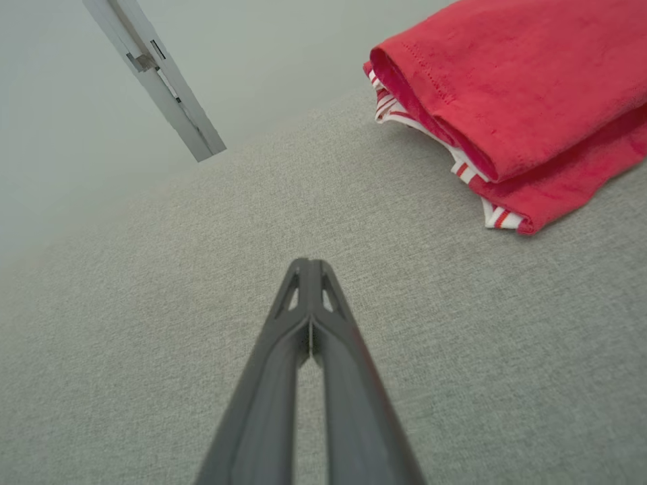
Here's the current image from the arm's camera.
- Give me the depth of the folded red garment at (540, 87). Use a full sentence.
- The depth at the folded red garment at (540, 87) is 182 millimeters.
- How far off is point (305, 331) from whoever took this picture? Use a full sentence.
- As far as I can tell, point (305, 331) is 78 millimeters from the camera.
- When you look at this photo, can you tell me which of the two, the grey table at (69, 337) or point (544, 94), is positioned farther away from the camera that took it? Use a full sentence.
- Depth comparison of the grey table at (69, 337) and point (544, 94): the farther is the grey table at (69, 337).
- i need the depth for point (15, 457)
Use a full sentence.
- From the viewpoint of this photo, point (15, 457) is 194 millimeters away.
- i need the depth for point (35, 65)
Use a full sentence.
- Seen from the camera, point (35, 65) lies at a depth of 563 millimeters.
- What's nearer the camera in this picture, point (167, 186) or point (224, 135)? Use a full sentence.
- Of point (167, 186) and point (224, 135), the camera is closer to point (167, 186).
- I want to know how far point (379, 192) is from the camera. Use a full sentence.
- The distance between the lens and point (379, 192) is 237 millimeters.
